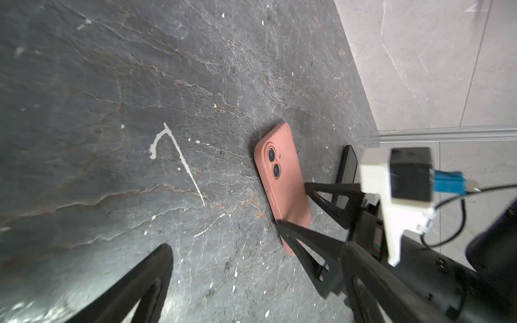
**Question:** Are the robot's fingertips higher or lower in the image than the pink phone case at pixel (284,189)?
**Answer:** The robot's fingertips are lower in the image.

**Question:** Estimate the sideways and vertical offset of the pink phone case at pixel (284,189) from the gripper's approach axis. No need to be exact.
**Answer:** You'd move 3 cm right and 4 cm down.

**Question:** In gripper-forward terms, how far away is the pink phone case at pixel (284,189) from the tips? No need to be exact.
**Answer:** Roughly 11 cm.

